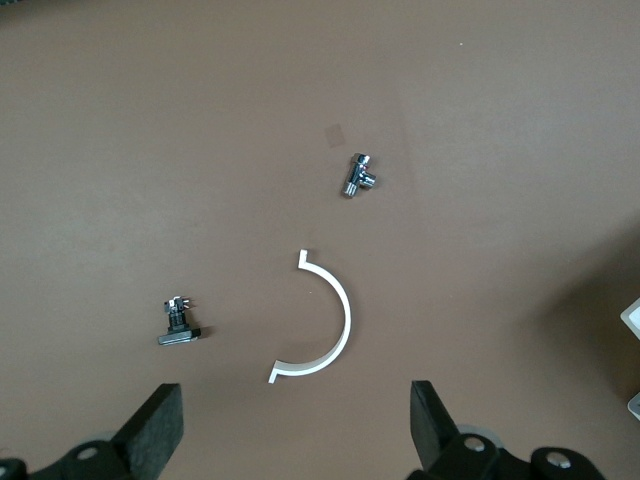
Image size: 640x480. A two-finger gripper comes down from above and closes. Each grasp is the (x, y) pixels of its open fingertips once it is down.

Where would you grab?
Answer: [[335, 327], [356, 332]]

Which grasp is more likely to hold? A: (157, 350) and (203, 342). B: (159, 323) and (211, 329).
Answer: B

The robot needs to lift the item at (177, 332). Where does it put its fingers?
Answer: [[158, 325], [196, 316]]

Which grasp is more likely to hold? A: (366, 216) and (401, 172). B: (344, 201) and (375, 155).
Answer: B

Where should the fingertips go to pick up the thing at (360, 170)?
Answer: [[342, 170], [379, 186]]

